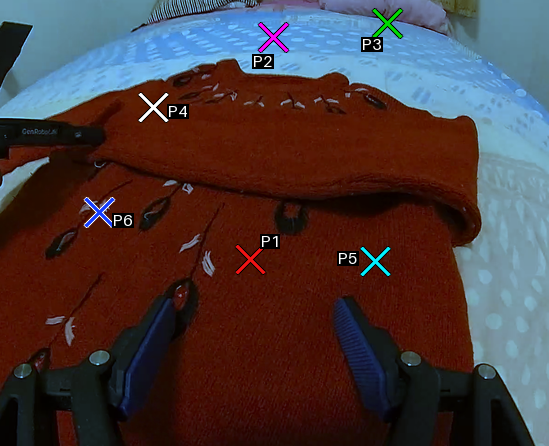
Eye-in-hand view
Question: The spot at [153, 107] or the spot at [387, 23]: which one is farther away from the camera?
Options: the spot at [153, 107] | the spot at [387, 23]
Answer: the spot at [387, 23]

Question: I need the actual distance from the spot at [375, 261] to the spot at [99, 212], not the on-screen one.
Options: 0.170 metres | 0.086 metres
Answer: 0.170 metres

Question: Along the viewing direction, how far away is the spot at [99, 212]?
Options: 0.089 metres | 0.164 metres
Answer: 0.164 metres

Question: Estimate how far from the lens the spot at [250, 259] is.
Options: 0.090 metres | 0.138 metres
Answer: 0.138 metres

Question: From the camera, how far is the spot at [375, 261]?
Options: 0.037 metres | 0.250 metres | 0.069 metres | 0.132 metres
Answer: 0.132 metres

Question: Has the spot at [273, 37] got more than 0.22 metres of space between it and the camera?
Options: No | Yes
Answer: Yes

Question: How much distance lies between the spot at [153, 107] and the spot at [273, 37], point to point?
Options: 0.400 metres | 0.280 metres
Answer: 0.400 metres

